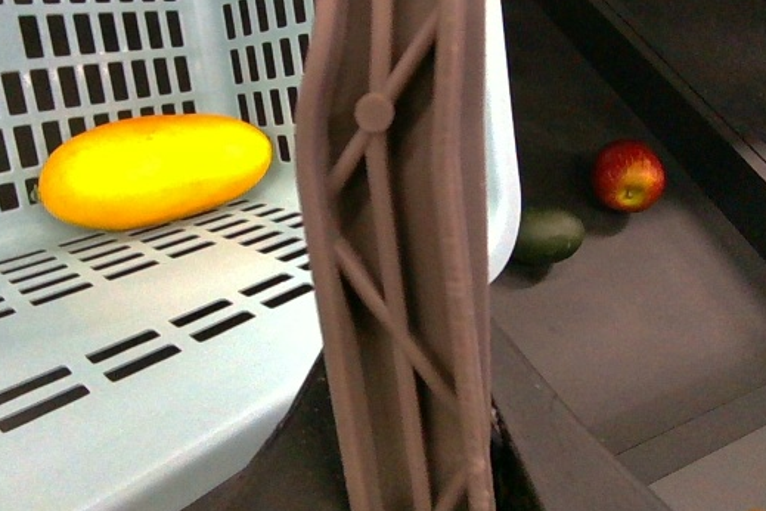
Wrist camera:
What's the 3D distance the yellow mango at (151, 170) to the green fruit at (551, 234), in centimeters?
43.6
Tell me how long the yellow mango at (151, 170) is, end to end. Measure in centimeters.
12.0
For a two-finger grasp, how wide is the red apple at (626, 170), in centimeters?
8.0
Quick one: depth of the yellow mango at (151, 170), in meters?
0.298
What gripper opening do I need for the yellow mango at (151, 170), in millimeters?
56
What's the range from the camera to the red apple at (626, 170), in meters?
0.675
